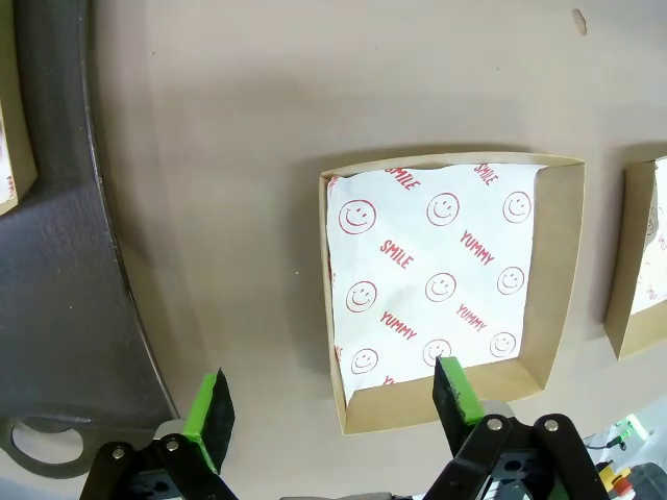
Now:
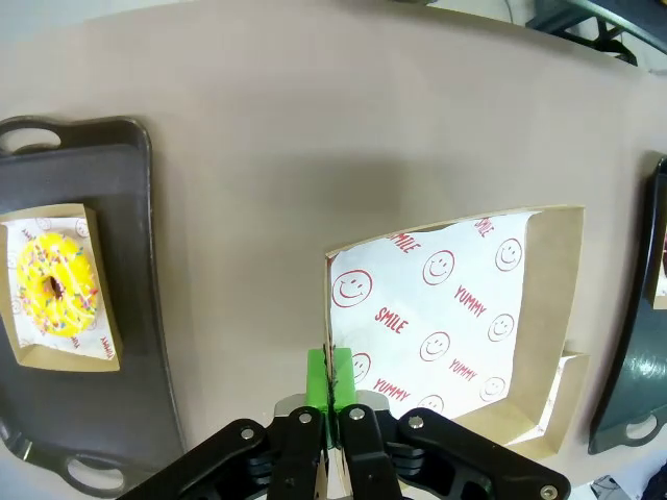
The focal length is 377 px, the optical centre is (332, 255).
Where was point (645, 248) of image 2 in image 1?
out of view
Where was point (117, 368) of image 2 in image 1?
[14, 205]
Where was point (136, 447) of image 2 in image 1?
[88, 384]
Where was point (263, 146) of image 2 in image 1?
out of view
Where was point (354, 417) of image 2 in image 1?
on the gripper
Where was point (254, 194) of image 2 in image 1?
out of view
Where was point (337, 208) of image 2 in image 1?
out of view
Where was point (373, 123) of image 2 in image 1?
out of view
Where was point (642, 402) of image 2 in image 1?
out of view
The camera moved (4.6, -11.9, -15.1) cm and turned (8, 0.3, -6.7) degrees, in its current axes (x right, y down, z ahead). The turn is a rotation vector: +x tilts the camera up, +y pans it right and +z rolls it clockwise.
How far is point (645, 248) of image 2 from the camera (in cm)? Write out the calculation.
Match in image 1: out of view, so can't triangulate
Depth ≈ 30.7 cm
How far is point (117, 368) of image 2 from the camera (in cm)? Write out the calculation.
Match in image 1: (14, 205)
Lens distortion: too large to triangulate
Depth ≈ 27.7 cm
